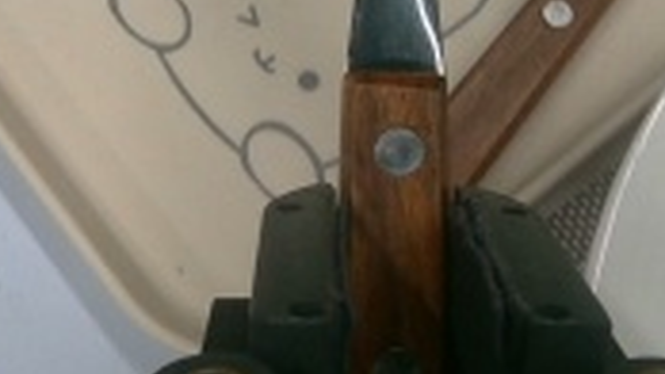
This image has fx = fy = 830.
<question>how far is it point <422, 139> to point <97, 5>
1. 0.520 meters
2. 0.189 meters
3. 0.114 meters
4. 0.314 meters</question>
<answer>3</answer>
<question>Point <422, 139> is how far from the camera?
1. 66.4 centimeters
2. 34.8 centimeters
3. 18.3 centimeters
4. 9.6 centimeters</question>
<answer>4</answer>
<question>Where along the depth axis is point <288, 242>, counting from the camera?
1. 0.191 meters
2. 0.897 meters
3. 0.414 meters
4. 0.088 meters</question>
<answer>4</answer>
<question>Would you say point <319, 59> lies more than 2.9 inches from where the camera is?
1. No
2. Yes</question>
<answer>2</answer>
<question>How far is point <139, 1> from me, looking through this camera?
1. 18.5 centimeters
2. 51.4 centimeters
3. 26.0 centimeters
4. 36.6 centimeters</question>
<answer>1</answer>
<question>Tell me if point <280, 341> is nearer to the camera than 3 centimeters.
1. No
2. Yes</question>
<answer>1</answer>
